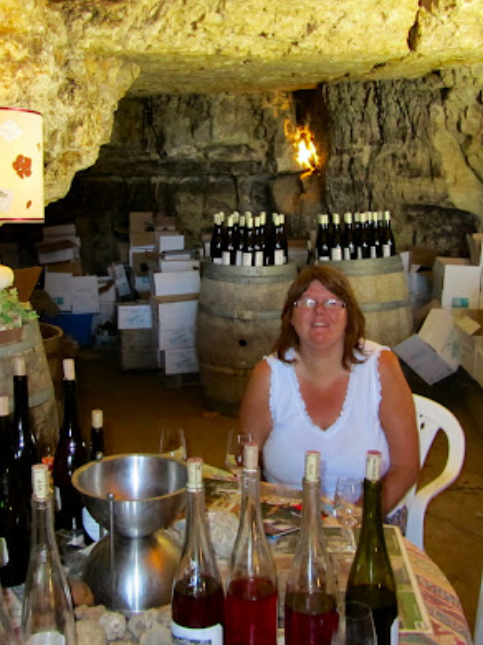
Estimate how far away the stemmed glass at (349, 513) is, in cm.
161.2
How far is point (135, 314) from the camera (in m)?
5.551
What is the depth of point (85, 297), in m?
6.504
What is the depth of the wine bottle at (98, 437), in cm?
183.8
